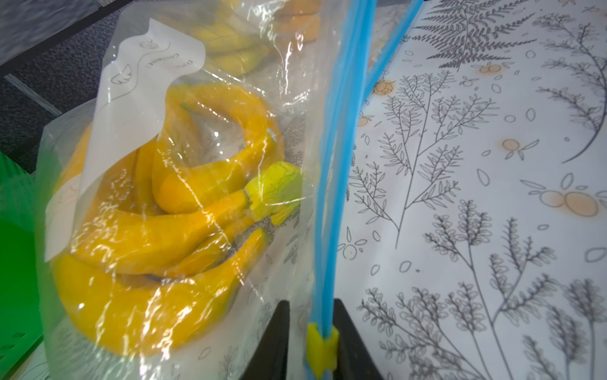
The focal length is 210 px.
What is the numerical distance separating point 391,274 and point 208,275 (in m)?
0.10

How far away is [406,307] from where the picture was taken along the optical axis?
101 millimetres

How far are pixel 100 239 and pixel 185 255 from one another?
0.04m

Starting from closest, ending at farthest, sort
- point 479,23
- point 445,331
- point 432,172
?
1. point 445,331
2. point 432,172
3. point 479,23

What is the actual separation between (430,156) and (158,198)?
17.1 cm

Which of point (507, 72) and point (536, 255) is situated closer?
point (536, 255)

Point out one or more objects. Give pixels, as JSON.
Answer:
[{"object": "yellow slider", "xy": [321, 345]}]

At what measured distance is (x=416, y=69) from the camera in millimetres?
197

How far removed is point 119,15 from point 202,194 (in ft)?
1.71

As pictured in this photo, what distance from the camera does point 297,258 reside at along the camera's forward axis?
5.16 inches

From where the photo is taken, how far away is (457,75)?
0.580 feet

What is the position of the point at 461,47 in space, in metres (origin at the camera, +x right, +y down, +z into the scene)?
(0.142, -0.120, 0.195)

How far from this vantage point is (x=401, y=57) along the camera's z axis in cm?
21.5

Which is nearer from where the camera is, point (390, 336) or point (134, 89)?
point (390, 336)

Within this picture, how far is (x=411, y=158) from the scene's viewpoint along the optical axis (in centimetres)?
14.6

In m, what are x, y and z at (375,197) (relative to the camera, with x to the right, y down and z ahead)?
(0.045, 0.006, 0.138)

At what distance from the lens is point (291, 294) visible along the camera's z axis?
121 millimetres

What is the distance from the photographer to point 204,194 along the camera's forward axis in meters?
0.12
